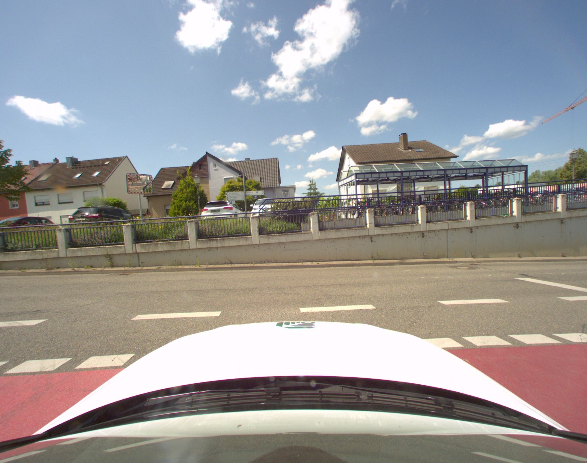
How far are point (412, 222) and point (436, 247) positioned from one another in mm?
1662

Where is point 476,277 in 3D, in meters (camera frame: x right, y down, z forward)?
(5.94, 1.48, 7.77)

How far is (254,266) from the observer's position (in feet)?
31.8

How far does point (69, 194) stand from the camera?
31.8 metres

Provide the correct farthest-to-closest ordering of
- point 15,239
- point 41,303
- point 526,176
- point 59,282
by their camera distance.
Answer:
point 526,176 > point 15,239 > point 59,282 > point 41,303

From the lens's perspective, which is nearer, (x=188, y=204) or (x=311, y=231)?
(x=311, y=231)

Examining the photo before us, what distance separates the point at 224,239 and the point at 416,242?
8734 mm

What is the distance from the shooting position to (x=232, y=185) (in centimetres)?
2363

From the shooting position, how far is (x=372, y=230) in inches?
420

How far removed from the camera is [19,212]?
32.6m

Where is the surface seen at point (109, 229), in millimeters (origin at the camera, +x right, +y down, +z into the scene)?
(-7492, -66, 9654)

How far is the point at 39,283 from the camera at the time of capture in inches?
298

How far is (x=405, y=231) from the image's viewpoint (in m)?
10.9

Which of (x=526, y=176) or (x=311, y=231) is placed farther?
(x=526, y=176)

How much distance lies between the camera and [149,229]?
10201 millimetres

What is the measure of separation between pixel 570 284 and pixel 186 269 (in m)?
12.4

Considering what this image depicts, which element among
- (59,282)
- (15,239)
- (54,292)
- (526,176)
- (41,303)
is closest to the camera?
(41,303)

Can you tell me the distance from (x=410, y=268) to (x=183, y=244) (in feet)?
30.3

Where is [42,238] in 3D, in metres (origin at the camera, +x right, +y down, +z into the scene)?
(-10.27, 0.29, 9.66)

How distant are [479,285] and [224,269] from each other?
846 centimetres

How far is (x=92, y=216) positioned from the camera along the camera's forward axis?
12.5 meters

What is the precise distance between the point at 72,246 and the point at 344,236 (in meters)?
11.2

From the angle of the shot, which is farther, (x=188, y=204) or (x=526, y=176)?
(x=188, y=204)
